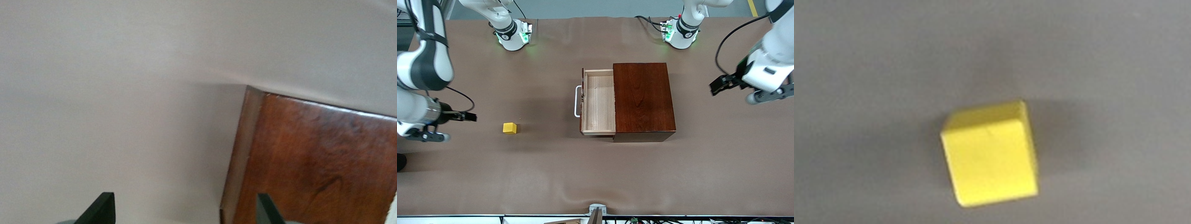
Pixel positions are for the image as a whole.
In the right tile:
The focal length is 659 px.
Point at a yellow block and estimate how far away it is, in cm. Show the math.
Pixel: (991, 153)
Opposite edges: (981, 106), (999, 203)
Span in pixels = √((999 - 981)² + (203 - 106)²) = 99 px
Actual span ≈ 6.5 cm
Distance = focal length · actual span / span in pixels = 659 · 6.5 / 99 = 43.3 cm
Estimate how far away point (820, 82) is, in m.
0.434
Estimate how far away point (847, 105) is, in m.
0.439
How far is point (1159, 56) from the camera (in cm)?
43.3
